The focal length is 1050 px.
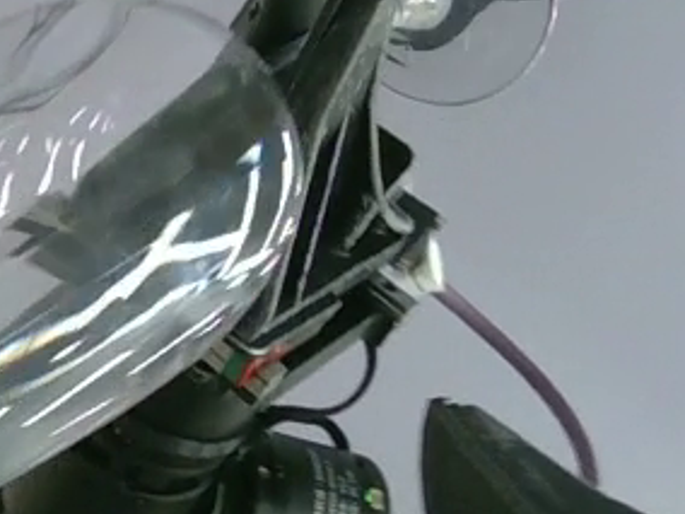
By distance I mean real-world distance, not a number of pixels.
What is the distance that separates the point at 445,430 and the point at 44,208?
80 mm

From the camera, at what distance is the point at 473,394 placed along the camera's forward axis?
818mm

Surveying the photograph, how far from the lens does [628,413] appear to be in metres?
0.820

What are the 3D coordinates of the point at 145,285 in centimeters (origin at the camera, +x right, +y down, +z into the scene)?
(-3.5, 0.5, 18.1)

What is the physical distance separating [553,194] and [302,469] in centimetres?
49.3

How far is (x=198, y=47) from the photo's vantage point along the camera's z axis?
0.658 feet

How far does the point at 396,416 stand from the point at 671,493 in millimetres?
218

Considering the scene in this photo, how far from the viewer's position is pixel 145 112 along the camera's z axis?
189 mm

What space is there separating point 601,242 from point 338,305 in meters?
0.523

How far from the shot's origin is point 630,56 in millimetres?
768

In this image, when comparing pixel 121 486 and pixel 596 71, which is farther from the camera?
pixel 596 71

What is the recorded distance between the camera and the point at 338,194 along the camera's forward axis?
28.3cm

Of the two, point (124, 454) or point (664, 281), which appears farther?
point (664, 281)

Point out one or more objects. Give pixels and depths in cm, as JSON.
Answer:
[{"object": "bowl", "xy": [18, 244], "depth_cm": 17.0}]

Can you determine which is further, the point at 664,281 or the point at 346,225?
the point at 664,281

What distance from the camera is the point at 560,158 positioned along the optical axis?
0.782 m

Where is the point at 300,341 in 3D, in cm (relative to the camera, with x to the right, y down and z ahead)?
(-1.3, 2.3, 28.5)

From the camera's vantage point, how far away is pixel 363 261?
0.984ft
